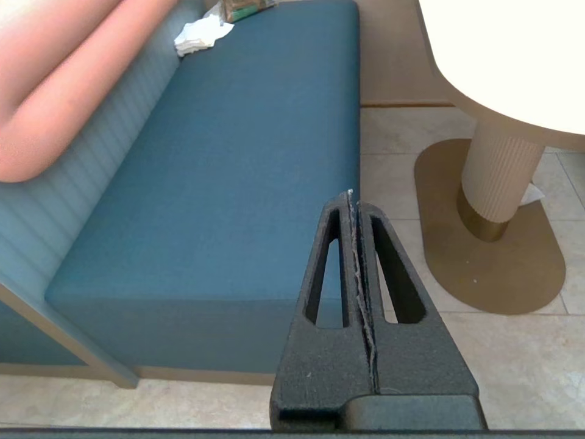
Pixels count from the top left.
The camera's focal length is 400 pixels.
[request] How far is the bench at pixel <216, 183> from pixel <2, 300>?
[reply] 0.367 meters
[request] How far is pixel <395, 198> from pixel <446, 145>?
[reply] 0.351 meters
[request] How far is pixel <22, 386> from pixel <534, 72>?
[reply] 1.282 meters
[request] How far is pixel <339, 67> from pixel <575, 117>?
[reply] 0.709 meters
